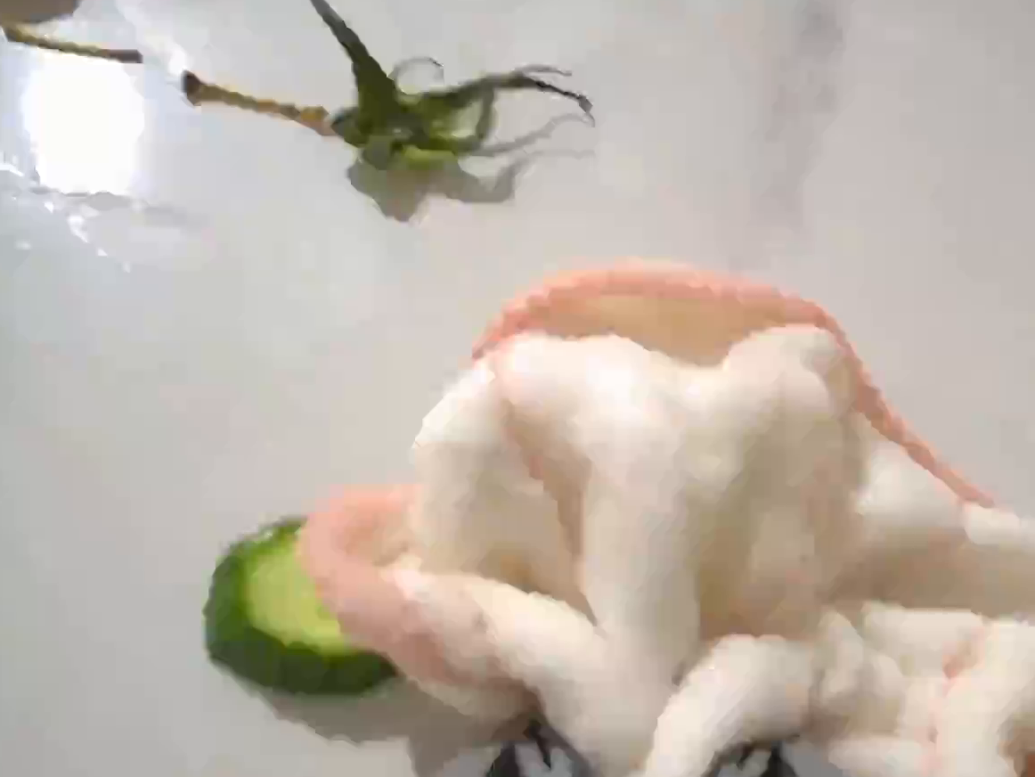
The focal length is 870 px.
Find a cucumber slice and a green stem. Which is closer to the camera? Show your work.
Cucumber slice: at (282, 612), depth ≈ 10.7 cm
Green stem: at (404, 118), depth ≈ 15.3 cm
Comparison: 10.7 < 15.3
Answer: cucumber slice
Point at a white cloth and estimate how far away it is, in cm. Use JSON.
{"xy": [762, 565], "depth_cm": 10.4}
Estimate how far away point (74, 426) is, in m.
0.119
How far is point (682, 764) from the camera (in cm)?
9.1
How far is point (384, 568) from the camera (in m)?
0.100
